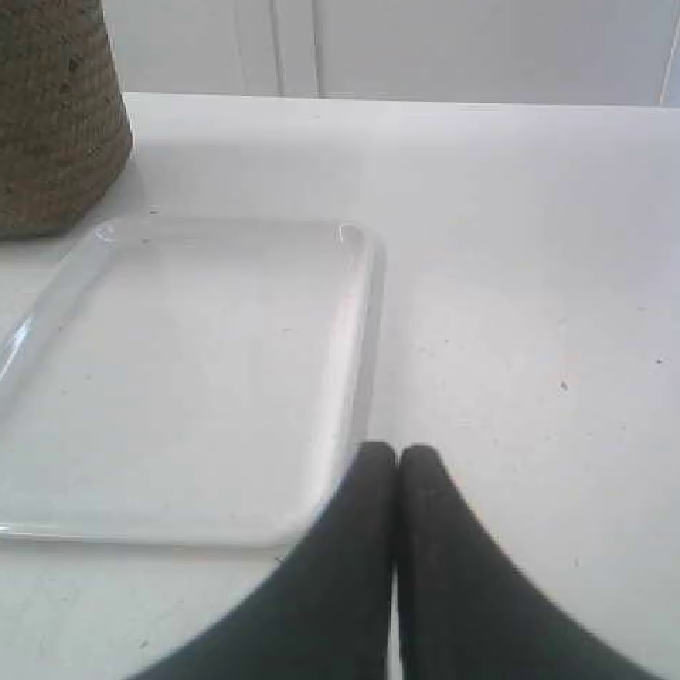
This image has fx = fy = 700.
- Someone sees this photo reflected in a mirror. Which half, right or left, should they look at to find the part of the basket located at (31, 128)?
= right
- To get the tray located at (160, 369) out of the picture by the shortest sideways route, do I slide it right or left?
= left
